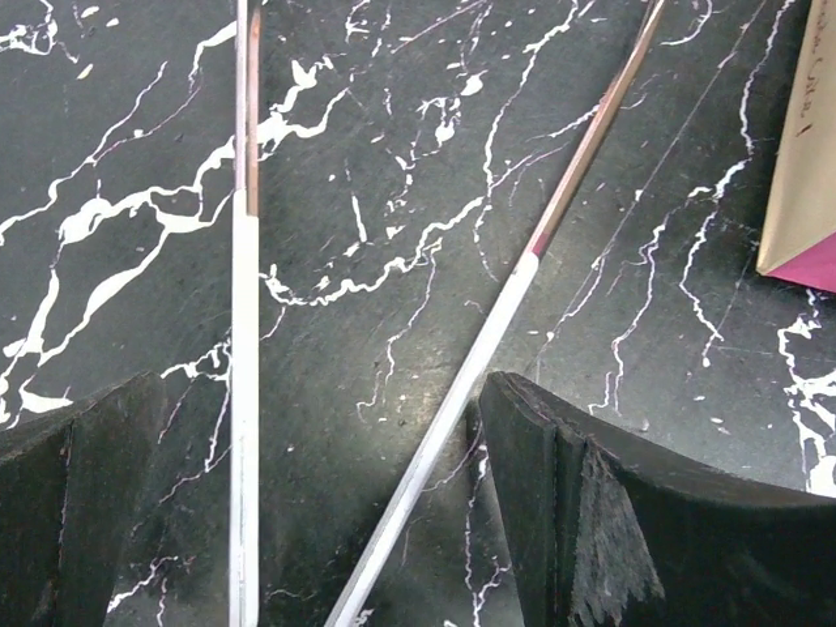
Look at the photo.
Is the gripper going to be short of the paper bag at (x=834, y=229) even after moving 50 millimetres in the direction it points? no
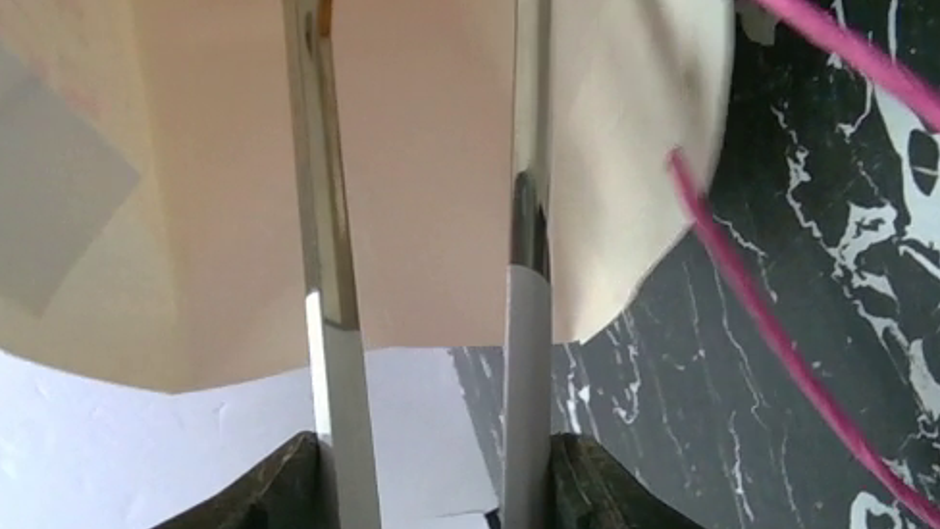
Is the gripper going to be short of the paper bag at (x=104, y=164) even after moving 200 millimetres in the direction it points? no
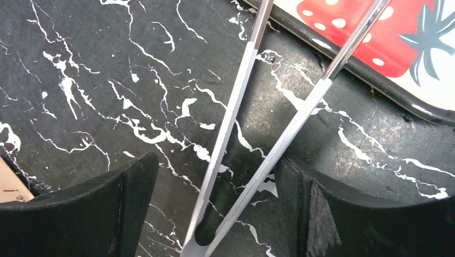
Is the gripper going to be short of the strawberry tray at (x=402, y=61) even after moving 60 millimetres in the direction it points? no
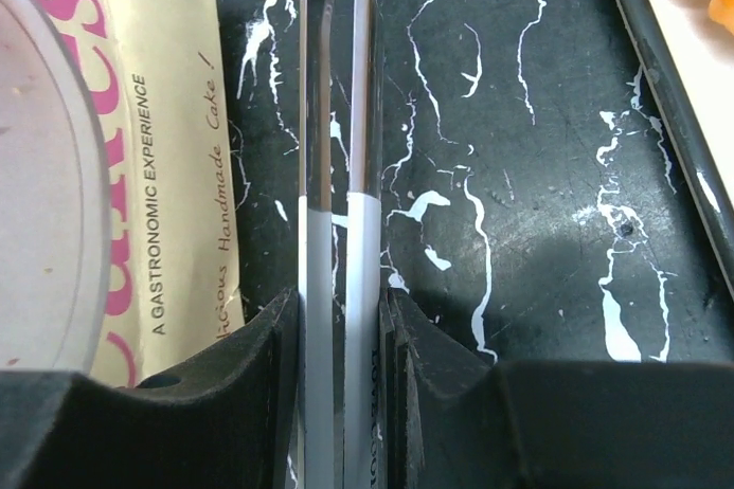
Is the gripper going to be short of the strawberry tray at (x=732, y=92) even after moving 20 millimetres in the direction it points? yes
